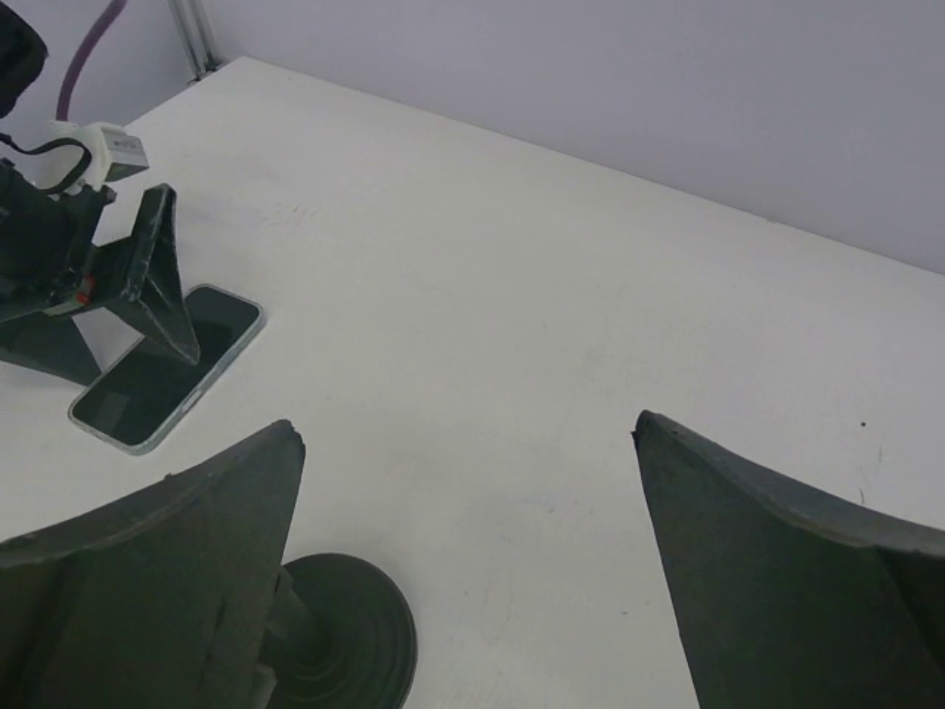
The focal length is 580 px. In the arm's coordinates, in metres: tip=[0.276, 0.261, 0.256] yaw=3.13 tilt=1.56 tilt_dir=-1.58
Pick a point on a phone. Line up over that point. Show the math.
Phone: pixel (136, 402)
Going straight down, the gripper lands at: (461, 649)
Gap right in the image ≈ -0.245 m
Gap up in the image ≈ 0.161 m
Image right, in the arm's axes = (cos(yaw), sin(yaw)) = (cos(3.13), sin(3.13)) = (-1.000, 0.012)
Image up, in the arm's axes = (-sin(yaw), cos(yaw)) = (-0.012, -1.000)
Move = gap right × image right + gap up × image up = -0.245 × (-1.000, 0.012) + 0.161 × (-0.012, -1.000) = (0.243, -0.164) m
Target = tip + move = (0.276, 0.261) + (0.243, -0.164) = (0.519, 0.097) m
Distance to move = √(0.243² + (-0.164)²) = 0.293 m
Lined up before the move (within 0.02 m)? 0.293 ≥ 0.02, so no
